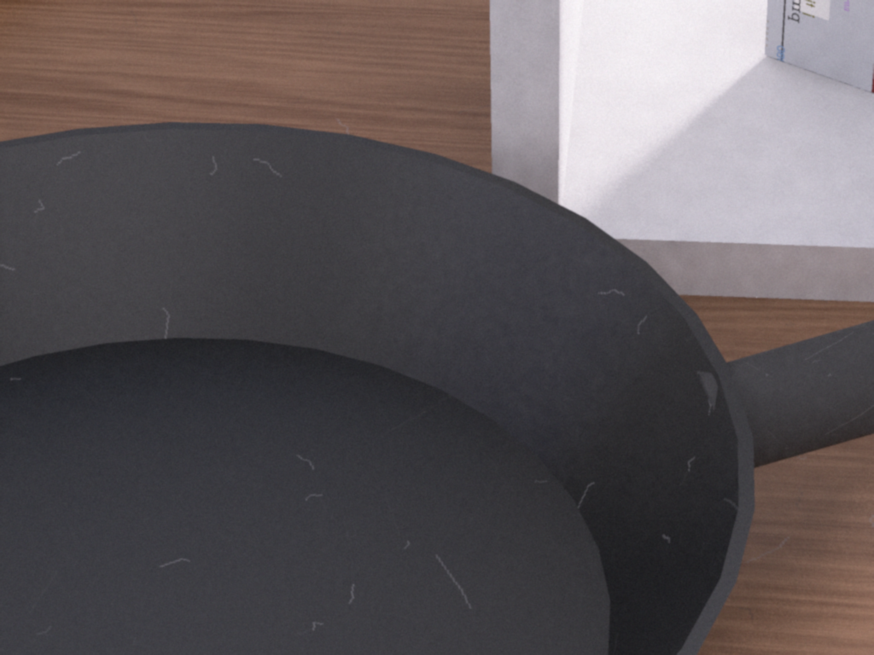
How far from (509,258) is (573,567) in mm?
76

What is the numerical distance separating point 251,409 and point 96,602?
0.068 meters

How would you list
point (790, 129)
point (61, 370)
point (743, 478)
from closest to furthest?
point (743, 478)
point (61, 370)
point (790, 129)

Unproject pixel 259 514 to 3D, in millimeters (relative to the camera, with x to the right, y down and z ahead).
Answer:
(-37, 39, 592)

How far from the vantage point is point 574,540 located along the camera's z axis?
58.3 centimetres

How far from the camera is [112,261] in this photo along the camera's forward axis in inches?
25.20

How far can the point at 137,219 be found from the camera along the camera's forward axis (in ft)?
2.098

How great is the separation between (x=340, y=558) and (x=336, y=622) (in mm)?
19

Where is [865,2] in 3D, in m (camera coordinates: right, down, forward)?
(0.104, -0.079, 0.686)

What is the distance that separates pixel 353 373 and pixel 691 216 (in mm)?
90

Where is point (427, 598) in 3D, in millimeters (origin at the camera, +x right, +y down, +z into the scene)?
(-2, 55, 570)

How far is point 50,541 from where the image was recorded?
23.08 inches

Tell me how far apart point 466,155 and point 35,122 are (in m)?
0.113

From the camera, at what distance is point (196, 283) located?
64.1cm

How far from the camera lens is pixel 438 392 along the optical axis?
0.624 metres

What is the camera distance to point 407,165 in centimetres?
62.7

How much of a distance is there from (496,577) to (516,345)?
6.1 centimetres

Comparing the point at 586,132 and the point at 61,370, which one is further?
the point at 586,132

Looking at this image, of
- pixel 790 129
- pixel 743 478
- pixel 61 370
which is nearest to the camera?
pixel 743 478

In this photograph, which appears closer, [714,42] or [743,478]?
[743,478]

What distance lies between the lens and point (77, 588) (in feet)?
1.885

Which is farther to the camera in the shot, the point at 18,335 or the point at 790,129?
the point at 790,129

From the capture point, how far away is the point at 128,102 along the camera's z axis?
0.733 metres
